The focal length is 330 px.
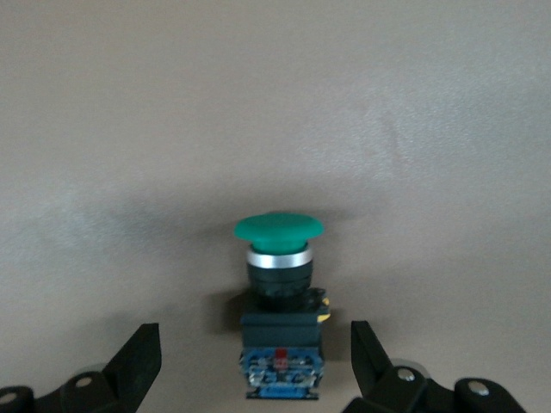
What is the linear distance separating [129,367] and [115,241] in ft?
0.238

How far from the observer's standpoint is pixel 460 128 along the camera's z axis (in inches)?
6.08

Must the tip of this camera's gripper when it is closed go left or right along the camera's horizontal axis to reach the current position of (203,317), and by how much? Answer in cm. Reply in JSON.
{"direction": "left", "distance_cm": 2.7}

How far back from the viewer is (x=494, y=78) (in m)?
0.151

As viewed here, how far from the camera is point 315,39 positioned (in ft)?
0.510

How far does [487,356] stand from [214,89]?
0.188 m

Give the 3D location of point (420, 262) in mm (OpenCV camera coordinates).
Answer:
(69, 27, 161)

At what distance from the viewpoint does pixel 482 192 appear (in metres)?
0.156

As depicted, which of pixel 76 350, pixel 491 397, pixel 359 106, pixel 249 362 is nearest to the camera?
pixel 491 397

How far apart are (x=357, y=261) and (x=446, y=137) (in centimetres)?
7.2

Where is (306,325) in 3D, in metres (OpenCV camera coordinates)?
(0.011, 0.047, 0.134)

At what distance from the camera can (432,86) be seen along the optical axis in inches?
6.05

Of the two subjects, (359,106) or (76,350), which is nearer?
(359,106)

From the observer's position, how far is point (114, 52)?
0.163 meters

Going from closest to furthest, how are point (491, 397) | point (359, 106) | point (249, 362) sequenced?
point (491, 397)
point (249, 362)
point (359, 106)

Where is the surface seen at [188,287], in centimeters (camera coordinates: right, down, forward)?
(-4.6, 4.1, 17.1)

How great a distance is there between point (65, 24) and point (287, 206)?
0.465ft

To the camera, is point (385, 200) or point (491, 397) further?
point (385, 200)

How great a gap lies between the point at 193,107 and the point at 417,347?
0.162 meters

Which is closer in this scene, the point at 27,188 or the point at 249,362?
the point at 249,362

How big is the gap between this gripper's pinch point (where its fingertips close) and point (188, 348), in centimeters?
3.9

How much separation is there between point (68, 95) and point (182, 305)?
0.399 ft

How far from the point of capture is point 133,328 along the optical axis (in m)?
0.175

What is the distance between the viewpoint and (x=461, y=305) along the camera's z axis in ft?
0.530

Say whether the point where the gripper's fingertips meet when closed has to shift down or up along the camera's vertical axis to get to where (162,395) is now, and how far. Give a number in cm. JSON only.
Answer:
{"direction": "down", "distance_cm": 4.1}

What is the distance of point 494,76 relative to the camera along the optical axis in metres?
0.151

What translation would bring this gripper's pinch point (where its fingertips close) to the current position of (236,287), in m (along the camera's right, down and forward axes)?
(-0.010, -0.019, 0.004)
